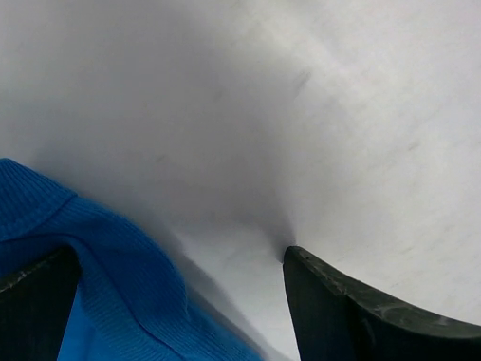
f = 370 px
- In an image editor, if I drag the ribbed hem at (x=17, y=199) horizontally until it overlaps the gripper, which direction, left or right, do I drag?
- right
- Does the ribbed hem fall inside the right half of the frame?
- no
